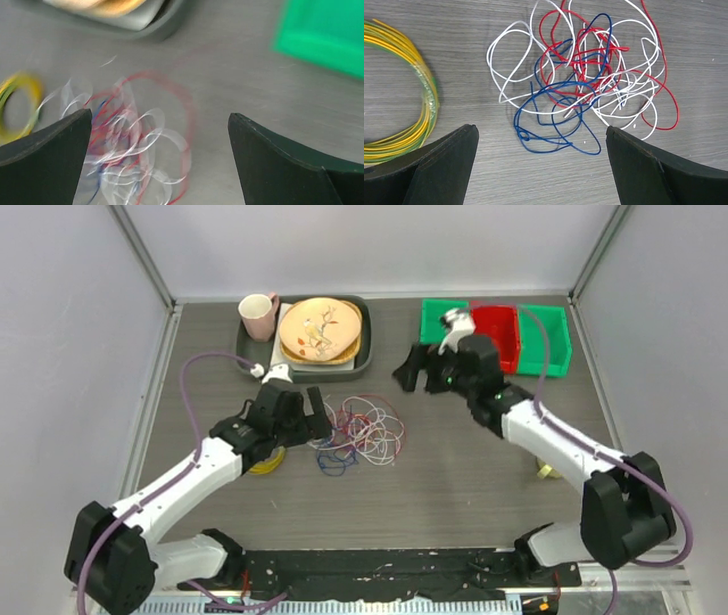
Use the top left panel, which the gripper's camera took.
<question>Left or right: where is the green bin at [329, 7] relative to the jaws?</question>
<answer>Right</answer>
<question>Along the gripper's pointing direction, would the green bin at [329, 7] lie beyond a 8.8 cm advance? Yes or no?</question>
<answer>Yes</answer>
